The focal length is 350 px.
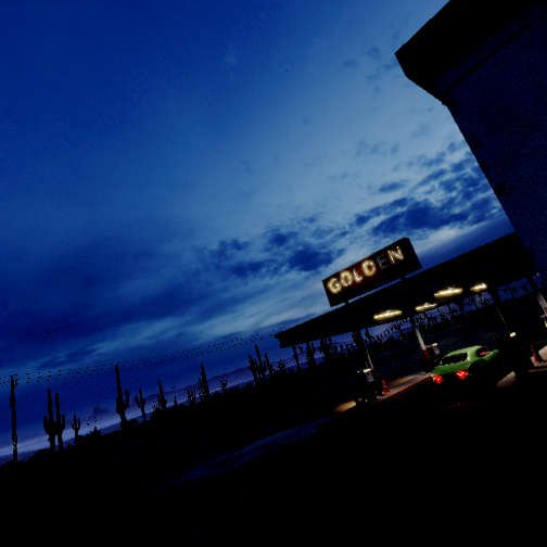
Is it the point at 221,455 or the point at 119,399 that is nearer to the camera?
the point at 221,455

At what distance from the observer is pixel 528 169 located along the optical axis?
5.04 ft

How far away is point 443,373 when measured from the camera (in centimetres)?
1478

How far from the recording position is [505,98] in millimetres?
1585

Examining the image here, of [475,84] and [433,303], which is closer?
[475,84]

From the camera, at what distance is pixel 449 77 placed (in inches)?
69.5

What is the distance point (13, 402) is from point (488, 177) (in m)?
37.0

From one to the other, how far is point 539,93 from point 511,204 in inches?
19.4

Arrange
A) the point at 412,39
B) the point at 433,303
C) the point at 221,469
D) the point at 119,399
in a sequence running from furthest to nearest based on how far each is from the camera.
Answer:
the point at 119,399 > the point at 433,303 > the point at 221,469 > the point at 412,39

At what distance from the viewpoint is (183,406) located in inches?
2428

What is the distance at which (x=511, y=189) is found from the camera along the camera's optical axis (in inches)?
62.5

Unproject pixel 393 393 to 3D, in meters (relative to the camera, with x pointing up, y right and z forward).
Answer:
(-6.27, 6.34, 18.57)

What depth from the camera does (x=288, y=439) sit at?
16.1 m

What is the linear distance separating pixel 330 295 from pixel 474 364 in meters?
7.40

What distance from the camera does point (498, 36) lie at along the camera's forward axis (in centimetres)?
159

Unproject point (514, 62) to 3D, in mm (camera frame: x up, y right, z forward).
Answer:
(984, 1127, 1548)

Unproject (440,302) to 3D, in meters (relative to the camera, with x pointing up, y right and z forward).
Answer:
(-2.05, 12.13, 25.20)

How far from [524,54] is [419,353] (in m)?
41.6

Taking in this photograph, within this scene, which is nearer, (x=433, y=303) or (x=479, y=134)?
(x=479, y=134)

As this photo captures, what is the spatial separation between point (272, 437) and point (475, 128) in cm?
1804

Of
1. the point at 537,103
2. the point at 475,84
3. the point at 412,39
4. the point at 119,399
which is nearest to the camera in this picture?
the point at 537,103

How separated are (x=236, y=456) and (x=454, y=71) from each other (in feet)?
55.6

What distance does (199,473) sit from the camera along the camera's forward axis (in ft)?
48.2
